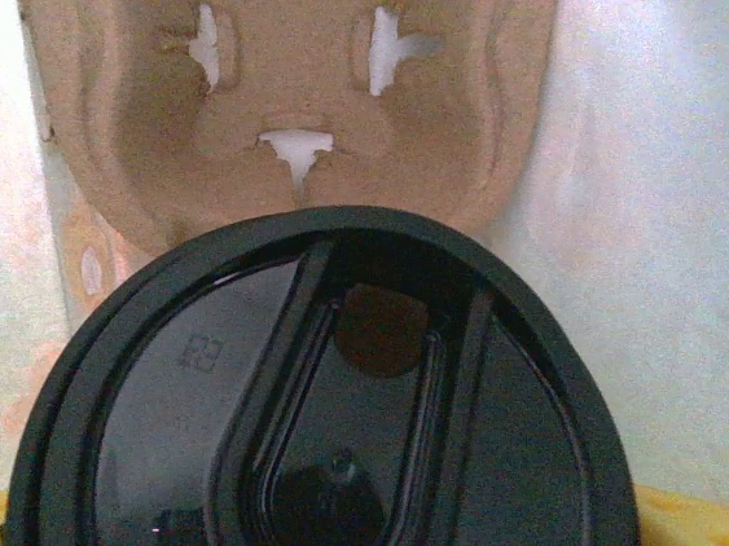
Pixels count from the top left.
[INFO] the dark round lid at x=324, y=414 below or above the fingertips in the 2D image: above
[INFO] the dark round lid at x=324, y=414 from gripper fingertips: 22 millimetres
